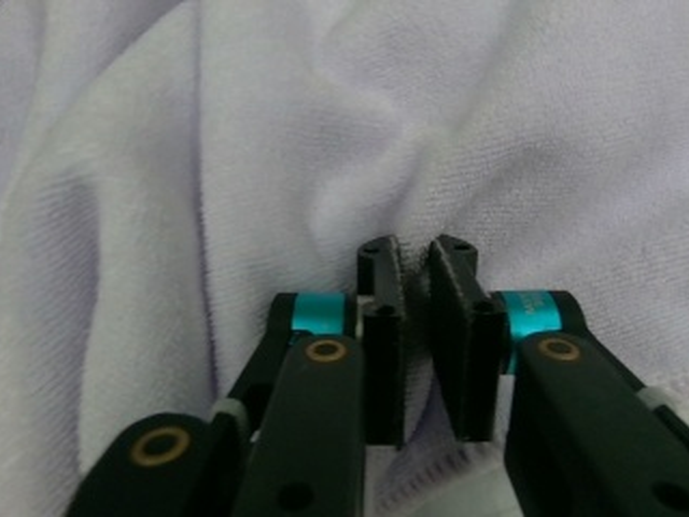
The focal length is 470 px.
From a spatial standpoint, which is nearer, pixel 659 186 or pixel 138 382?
pixel 138 382

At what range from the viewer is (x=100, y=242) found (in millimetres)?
108

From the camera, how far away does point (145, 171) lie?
115mm

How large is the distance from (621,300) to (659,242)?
0.061 feet

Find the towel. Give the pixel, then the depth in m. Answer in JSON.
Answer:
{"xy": [511, 141], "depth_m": 0.112}

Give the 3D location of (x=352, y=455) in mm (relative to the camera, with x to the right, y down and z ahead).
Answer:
(1, 22, 52)

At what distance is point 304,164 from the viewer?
0.412 feet

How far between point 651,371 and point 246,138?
11.7cm

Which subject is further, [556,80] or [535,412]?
[556,80]

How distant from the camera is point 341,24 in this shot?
0.454ft

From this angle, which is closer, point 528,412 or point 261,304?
point 528,412

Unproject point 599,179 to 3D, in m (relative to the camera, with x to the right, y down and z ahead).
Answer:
(0.067, -0.021, 0.120)

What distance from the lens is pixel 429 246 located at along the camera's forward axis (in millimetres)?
114

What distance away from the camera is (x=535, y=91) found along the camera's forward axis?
0.370 ft

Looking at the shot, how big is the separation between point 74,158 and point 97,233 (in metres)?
0.018

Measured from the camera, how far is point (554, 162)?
0.118 metres

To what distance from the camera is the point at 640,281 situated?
11.6 centimetres
